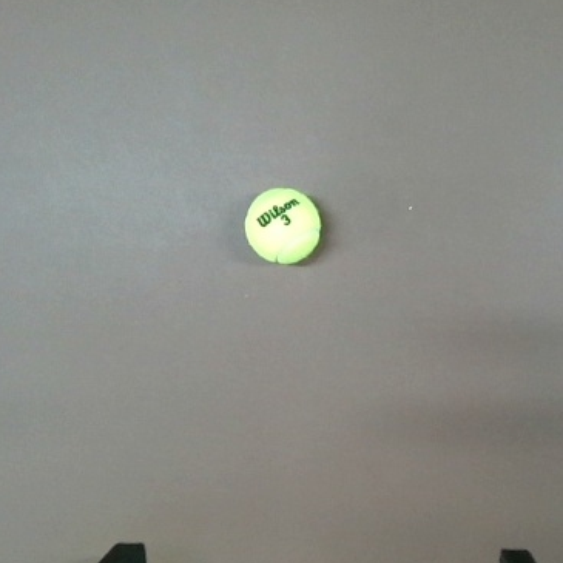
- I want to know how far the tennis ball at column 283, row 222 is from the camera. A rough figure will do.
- About 0.53 meters.
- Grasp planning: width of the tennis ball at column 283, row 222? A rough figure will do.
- About 0.07 meters.
